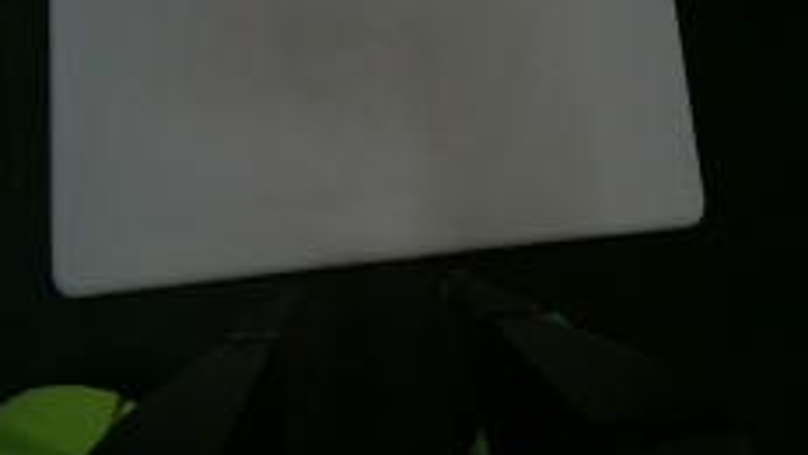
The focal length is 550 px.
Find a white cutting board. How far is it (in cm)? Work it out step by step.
Location: (302, 19)
Opposite edges: (54, 31), (676, 31)
Apparent size = 676 - 54 = 622 px
Physical size ~ 26.7 cm
Distance = focal length * physical size / apparent size = 550 * 26.7 / 622 = 23.6 cm
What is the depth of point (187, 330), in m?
0.211
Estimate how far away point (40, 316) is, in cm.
20.5
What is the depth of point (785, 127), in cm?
25.1
